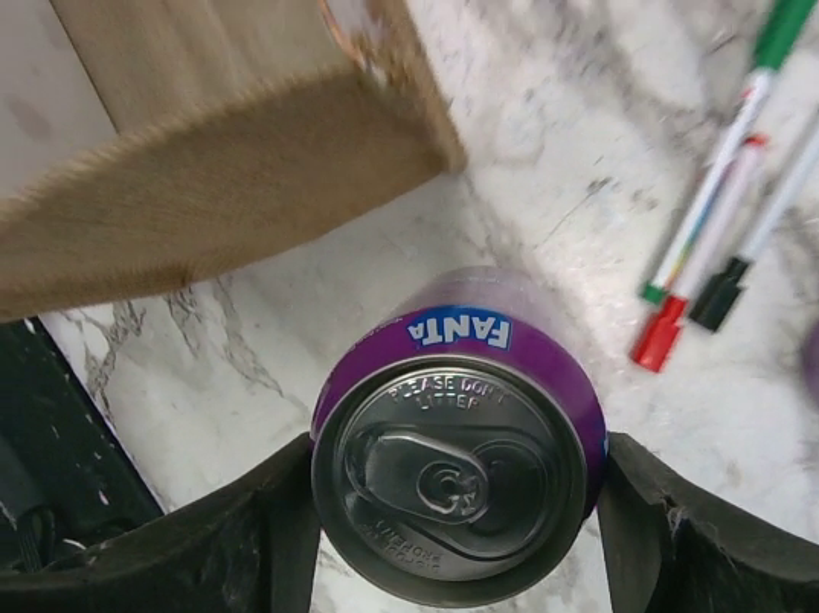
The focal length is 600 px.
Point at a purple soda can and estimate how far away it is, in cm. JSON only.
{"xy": [459, 430], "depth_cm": 11.6}
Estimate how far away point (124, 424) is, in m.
0.277
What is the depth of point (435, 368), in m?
0.115
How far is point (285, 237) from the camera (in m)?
0.231
